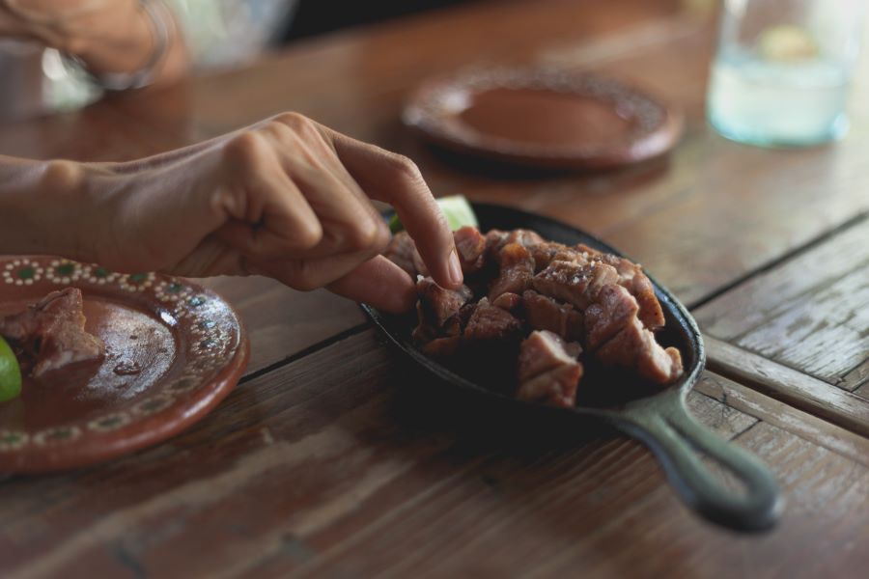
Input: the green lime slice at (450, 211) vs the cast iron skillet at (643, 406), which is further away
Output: green lime slice
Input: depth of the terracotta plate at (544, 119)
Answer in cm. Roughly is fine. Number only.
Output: 92
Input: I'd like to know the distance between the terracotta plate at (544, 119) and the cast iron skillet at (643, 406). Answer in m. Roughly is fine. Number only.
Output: 0.42
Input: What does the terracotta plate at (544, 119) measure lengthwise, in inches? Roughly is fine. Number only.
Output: 7
